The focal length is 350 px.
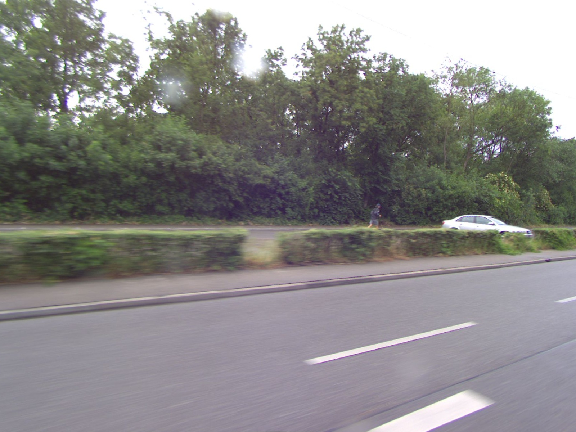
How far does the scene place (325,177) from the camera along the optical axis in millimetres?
32520

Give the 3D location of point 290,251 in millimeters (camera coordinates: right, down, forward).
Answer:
(64, 901, 9311)

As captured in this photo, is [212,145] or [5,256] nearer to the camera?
[5,256]

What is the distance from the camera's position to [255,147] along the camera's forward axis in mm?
30756

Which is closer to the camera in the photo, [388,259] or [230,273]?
[230,273]

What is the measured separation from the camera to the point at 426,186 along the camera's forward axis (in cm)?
3725

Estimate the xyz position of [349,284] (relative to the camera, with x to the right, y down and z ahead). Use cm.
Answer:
(138, 147, 796)

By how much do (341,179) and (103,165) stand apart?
768 inches

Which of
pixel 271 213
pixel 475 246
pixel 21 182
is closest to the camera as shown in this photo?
pixel 475 246

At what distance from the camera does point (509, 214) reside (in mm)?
44157

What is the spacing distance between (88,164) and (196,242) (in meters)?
18.4

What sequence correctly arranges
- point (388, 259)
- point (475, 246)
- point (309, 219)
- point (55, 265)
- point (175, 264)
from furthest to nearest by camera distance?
point (309, 219) > point (475, 246) > point (388, 259) > point (175, 264) > point (55, 265)

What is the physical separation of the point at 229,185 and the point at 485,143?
126ft

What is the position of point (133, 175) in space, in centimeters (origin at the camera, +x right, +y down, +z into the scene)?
(-963, -243, 2175)

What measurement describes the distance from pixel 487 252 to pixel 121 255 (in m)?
13.1

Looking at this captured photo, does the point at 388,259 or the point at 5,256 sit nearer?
the point at 5,256

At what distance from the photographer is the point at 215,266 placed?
8.08 metres

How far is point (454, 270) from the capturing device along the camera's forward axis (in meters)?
10.3

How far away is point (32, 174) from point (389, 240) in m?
20.1

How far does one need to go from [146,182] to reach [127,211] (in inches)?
106

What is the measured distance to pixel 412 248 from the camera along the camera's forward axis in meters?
12.2

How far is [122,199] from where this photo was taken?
2285 cm

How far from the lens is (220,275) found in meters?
7.65
